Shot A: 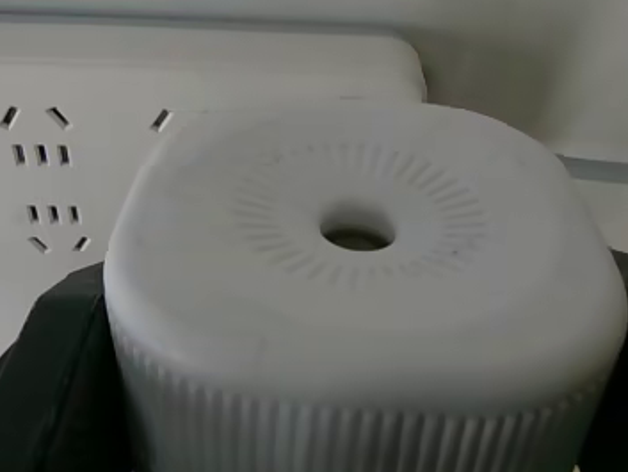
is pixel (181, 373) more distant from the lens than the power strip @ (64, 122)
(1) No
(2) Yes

1

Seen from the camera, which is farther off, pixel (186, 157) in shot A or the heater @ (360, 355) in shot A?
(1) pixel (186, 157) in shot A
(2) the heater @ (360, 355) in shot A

1

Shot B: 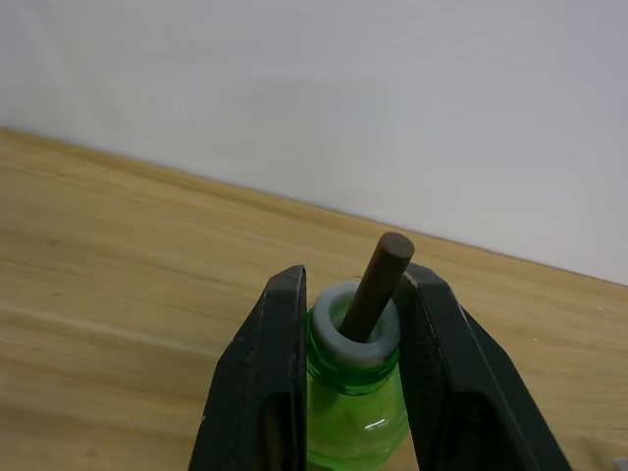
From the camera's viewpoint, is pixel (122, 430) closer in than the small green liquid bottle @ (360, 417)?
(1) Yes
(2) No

2

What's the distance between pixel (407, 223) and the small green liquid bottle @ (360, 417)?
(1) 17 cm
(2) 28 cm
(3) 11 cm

1

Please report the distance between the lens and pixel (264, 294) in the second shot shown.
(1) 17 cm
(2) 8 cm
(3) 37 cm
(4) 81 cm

2

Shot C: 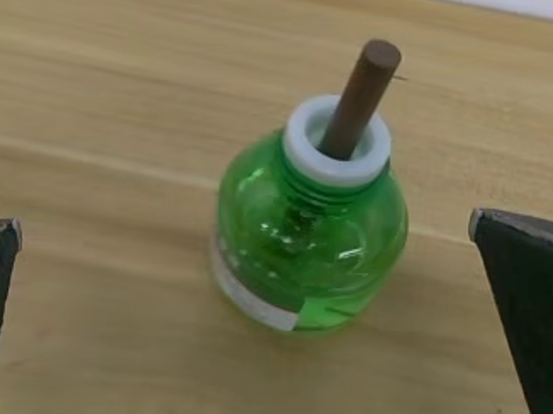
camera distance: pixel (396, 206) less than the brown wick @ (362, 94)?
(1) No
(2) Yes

1

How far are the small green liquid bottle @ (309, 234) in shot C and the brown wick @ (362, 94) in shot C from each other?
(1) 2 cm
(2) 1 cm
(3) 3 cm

3

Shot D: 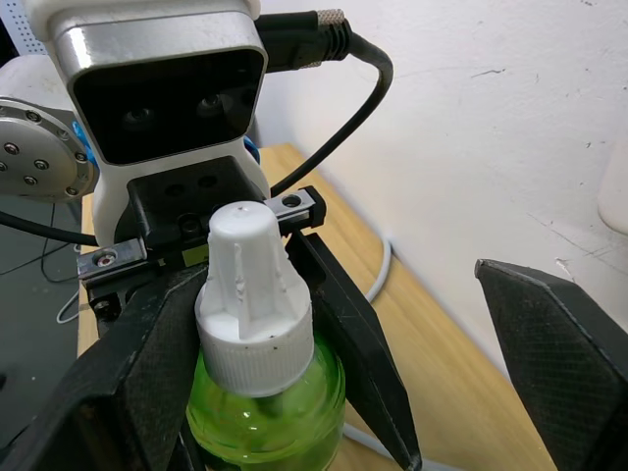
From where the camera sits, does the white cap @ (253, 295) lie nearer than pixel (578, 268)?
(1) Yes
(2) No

1

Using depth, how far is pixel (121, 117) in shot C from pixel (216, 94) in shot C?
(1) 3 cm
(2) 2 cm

1

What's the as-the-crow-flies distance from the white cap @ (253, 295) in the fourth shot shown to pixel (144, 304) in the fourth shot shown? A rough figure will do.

2 cm

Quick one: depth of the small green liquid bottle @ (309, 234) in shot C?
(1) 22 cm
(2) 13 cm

2

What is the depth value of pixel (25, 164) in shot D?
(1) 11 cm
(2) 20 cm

2

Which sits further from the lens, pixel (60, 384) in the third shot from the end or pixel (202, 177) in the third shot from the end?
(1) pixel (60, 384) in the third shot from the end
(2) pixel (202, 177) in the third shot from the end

2

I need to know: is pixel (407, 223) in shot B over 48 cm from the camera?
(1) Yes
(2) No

2

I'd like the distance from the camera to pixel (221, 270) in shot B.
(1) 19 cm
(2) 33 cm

1

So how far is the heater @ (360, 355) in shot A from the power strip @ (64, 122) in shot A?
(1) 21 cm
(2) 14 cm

2

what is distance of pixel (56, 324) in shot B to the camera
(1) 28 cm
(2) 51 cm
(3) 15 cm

3

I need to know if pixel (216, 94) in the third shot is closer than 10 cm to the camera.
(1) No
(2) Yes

1

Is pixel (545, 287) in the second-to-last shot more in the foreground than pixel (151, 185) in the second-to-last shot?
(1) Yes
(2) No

1

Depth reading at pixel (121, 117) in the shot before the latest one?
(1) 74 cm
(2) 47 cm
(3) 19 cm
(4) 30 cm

3

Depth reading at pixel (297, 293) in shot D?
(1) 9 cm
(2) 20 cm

1

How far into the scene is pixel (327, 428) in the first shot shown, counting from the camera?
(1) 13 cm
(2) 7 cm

2

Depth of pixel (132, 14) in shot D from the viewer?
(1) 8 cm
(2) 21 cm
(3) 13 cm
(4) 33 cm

1

